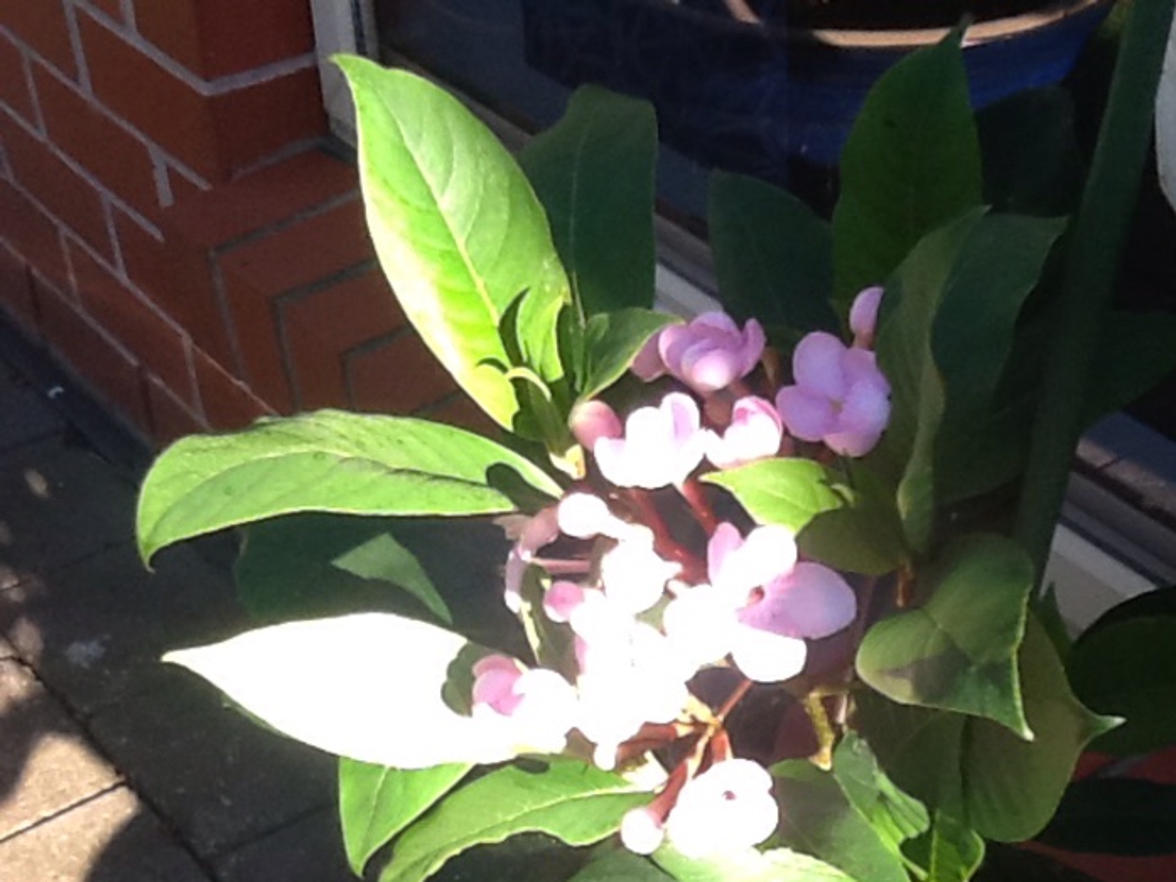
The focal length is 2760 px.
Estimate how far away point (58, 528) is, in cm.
164.5
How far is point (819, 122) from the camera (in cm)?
121.6
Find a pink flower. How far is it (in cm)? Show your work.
Location: (758, 604)
Edges: (663, 621), (851, 587)
Apparent size = sqrt((851 - 663)^2 + (621 - 587)^2) = 191 px
Physical size: about 4.9 cm
Distance = focal length * physical size / apparent size = 2760 * 4.9 / 191 = 70.8 cm
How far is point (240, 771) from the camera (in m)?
1.460
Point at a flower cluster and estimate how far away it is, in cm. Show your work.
Location: (684, 574)
Edges: (623, 837), (760, 326)
Apparent size = sqrt((760 - 623)^2 + (837 - 326)^2) = 529 px
Physical size: about 13.9 cm
Distance = focal length * physical size / apparent size = 2760 * 13.9 / 529 = 72.5 cm
